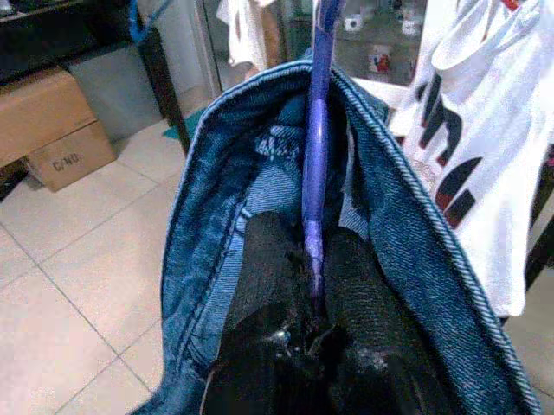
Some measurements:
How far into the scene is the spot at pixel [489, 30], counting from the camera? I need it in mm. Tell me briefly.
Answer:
The camera sees the spot at pixel [489, 30] at a depth of 383 millimeters.
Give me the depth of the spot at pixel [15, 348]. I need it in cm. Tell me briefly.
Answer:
The z-distance from the camera to the spot at pixel [15, 348] is 91.9 centimeters.
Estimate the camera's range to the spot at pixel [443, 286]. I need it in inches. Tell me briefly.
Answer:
The spot at pixel [443, 286] lies at roughly 2.6 inches from the camera.
